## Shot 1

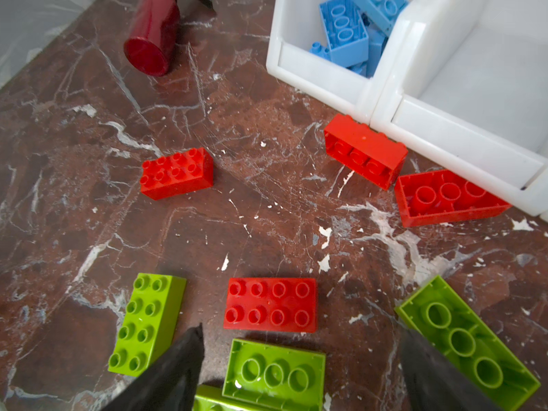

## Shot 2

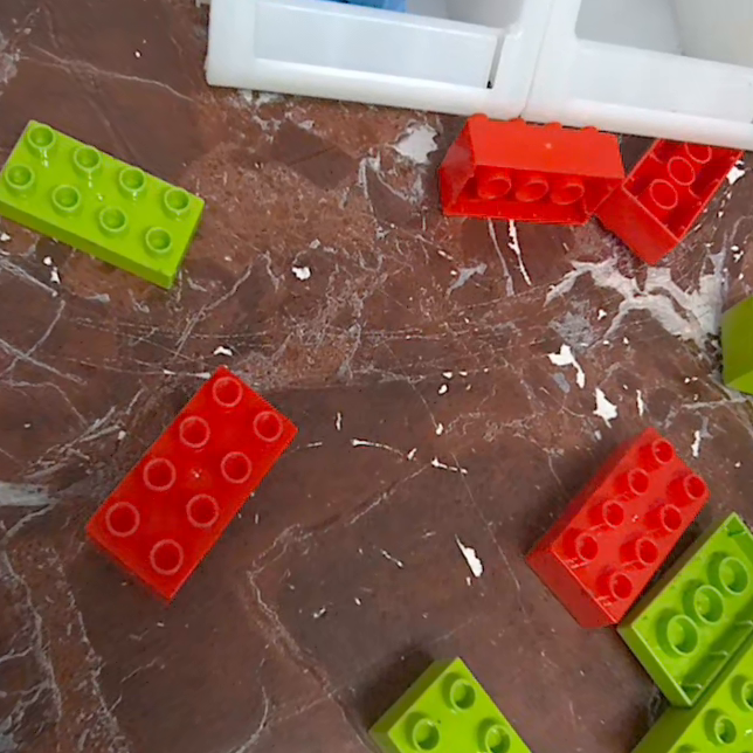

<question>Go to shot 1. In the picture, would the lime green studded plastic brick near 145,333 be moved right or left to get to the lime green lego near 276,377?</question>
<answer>right</answer>
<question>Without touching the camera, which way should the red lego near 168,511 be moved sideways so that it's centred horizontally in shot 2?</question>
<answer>right</answer>
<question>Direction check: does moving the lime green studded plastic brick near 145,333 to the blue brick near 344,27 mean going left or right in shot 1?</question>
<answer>right</answer>
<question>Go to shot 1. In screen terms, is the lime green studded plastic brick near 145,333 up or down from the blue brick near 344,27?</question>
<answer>down</answer>
